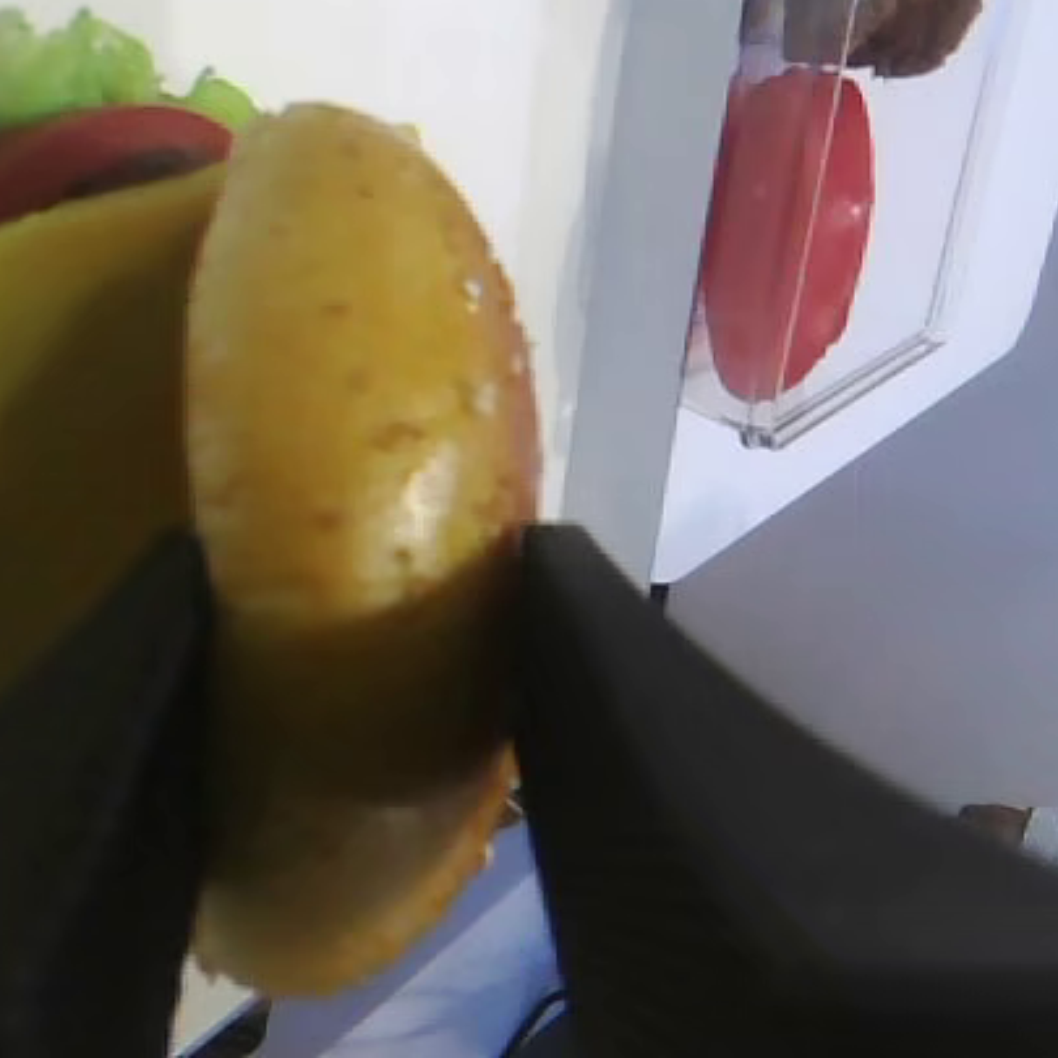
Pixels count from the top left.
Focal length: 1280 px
Question: how wide the red slice at column 790, row 215 is?
[a] 9 millimetres
[b] 15 millimetres
[c] 24 millimetres
[d] 38 millimetres
Answer: [d] 38 millimetres

